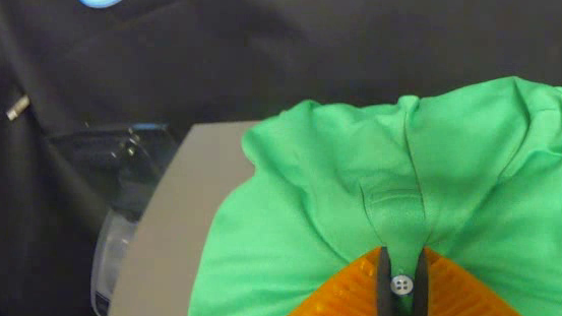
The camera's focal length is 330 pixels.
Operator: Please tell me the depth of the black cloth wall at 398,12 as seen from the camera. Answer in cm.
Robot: Around 57.0 cm.
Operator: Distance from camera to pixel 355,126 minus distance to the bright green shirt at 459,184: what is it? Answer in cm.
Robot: Around 5.6 cm.
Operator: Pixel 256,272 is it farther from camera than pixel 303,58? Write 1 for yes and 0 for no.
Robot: 0
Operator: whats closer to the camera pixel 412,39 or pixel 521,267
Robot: Pixel 521,267.
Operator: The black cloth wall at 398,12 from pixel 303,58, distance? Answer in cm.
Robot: Around 23.5 cm.
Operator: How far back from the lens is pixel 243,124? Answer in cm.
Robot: Around 30.7 cm.
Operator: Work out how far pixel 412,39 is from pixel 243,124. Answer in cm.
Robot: Around 49.0 cm.
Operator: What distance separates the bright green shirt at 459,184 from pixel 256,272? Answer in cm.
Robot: Around 11.7 cm.
